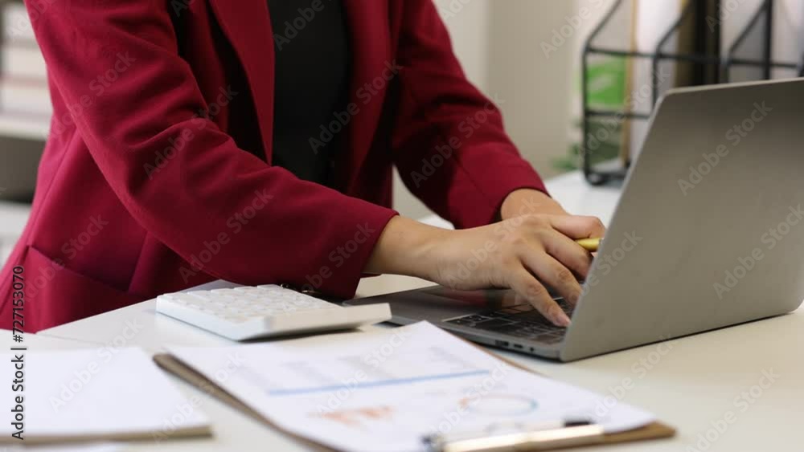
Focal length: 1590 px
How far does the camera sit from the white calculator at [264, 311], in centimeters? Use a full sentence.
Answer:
The distance from the camera to the white calculator at [264, 311] is 119.4 centimeters.
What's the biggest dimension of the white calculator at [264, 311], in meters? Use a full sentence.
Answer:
Based on the photo, the length of the white calculator at [264, 311] is estimated at 0.177 meters.
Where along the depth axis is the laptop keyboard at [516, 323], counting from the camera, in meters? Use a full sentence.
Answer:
Looking through the camera, the laptop keyboard at [516, 323] is about 1.234 meters away.
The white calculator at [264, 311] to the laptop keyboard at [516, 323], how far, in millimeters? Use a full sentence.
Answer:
The laptop keyboard at [516, 323] lies at a distance from the white calculator at [264, 311] of about 197 millimeters.
